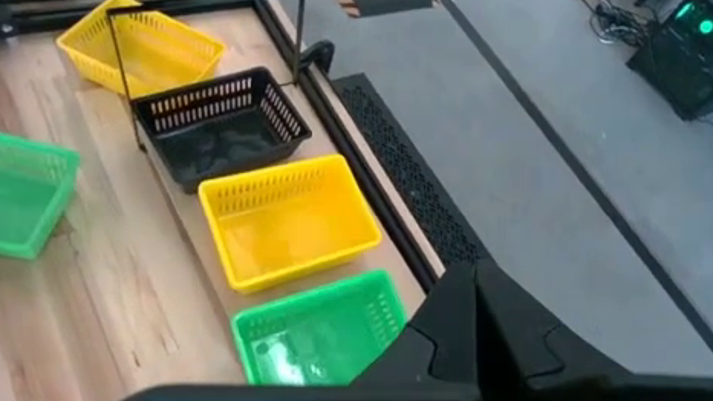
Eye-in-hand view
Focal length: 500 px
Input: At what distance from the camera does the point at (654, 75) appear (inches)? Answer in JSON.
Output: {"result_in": 97.7}
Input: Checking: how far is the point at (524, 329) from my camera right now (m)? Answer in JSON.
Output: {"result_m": 0.069}
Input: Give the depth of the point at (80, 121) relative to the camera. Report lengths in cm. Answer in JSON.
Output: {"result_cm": 62.7}
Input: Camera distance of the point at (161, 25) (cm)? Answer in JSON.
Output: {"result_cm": 67.6}
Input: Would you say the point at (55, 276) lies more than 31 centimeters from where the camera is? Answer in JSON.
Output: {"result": true}
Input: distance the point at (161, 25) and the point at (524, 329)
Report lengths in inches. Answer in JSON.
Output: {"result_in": 28.0}
